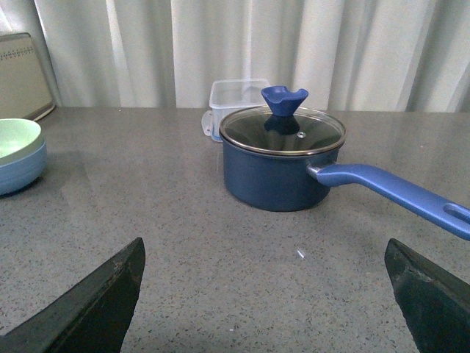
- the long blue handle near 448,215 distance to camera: 22.7 centimetres
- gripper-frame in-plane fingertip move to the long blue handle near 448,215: right: 15.9 centimetres, down: 6.8 centimetres
